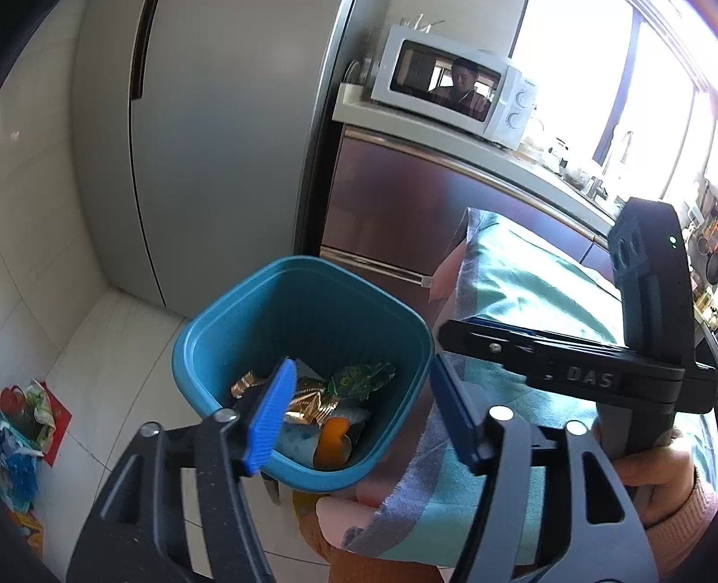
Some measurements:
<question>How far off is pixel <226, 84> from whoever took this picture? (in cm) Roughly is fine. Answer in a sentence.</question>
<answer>Pixel <226, 84> appears at a camera distance of 38 cm.</answer>
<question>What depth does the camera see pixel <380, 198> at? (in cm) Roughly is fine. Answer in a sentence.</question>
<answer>The camera sees pixel <380, 198> at a depth of 62 cm.</answer>
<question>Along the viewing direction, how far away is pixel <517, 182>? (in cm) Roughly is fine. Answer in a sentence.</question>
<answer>In this image, the depth of pixel <517, 182> is roughly 54 cm.</answer>
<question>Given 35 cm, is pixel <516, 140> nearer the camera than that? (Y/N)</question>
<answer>N</answer>
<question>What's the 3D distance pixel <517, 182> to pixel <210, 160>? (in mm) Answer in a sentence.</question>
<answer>In the real scene, pixel <517, 182> and pixel <210, 160> are separated by 694 mm, point to point.</answer>
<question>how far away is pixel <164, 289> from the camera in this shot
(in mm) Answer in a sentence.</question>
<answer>The camera sees pixel <164, 289> at a depth of 786 mm.</answer>
